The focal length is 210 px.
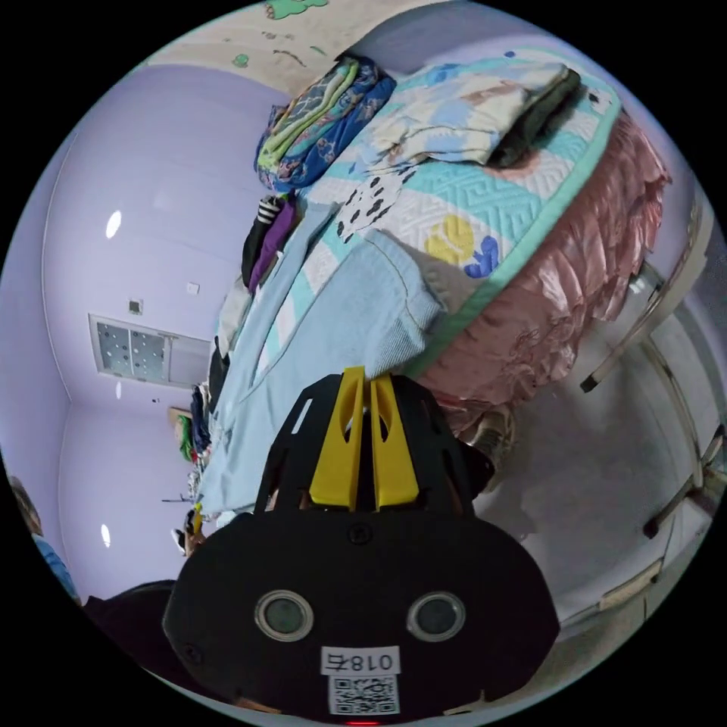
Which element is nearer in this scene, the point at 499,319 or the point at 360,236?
the point at 499,319

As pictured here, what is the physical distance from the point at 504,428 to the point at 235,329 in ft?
3.153

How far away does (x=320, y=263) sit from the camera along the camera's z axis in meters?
0.364

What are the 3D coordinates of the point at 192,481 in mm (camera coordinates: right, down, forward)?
(-872, 553, 773)

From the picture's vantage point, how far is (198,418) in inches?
36.72

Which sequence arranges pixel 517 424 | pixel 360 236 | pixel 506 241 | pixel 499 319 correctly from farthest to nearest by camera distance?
pixel 517 424 > pixel 360 236 > pixel 499 319 > pixel 506 241

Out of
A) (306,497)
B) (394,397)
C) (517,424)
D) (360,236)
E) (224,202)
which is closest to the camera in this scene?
(306,497)

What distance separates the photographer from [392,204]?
22.8 cm

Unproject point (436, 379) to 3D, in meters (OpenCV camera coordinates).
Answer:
(0.079, 0.010, 0.233)

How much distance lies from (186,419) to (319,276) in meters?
2.878

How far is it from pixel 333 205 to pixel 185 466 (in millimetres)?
3155

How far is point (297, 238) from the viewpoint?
1.470 feet

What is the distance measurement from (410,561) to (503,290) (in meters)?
0.208

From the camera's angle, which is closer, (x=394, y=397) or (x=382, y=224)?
(x=394, y=397)

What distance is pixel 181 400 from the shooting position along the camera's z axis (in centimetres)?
204.0

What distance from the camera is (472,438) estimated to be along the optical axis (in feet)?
1.806

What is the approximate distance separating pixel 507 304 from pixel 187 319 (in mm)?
2142

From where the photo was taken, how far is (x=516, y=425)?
487 millimetres

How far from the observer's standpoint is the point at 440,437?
7.7cm

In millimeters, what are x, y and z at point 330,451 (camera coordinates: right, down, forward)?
(-13, 29, 73)

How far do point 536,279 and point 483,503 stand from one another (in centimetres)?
64.8

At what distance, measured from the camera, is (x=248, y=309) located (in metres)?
0.699

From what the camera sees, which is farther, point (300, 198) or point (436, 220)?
point (300, 198)
